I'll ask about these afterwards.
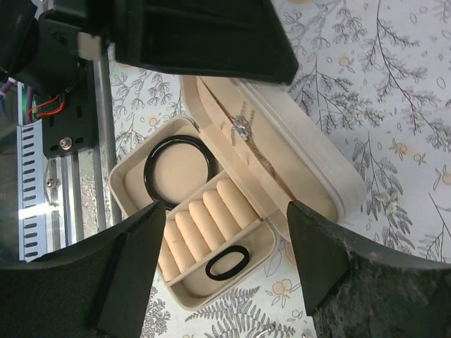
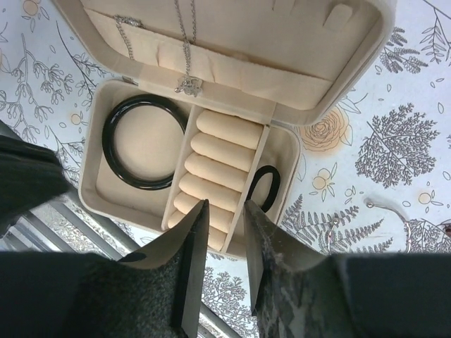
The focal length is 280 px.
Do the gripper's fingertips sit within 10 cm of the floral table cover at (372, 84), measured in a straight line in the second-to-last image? no
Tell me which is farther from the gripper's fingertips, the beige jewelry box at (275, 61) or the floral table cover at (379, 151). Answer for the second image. floral table cover
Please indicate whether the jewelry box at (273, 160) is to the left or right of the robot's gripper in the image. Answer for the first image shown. right
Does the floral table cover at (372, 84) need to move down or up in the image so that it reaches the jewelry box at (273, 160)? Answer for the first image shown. down
